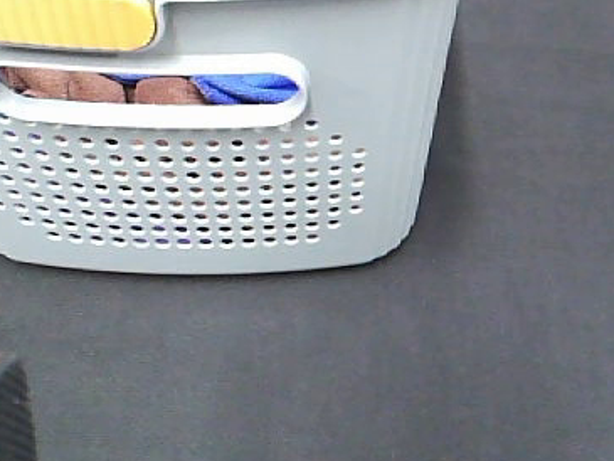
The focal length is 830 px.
depth of the grey perforated basket located at (212, 162) - 35.0 centimetres.
the spot at (365, 169) distance to camera - 36.5 centimetres.
the blue cloth located at (244, 88) camera distance - 40.9 centimetres.
